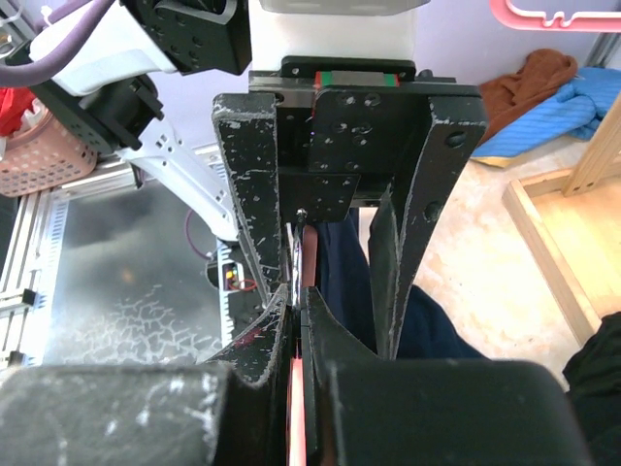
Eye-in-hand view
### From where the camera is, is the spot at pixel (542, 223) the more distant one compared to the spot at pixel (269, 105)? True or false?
true

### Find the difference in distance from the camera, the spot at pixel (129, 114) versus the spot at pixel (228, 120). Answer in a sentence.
It's 11.3 in farther away.

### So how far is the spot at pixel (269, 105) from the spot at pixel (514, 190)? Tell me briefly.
Just about 24.5 in.

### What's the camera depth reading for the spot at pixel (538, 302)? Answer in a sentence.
It's 23.2 in away.

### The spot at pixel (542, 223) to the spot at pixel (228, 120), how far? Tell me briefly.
About 24.2 in apart.

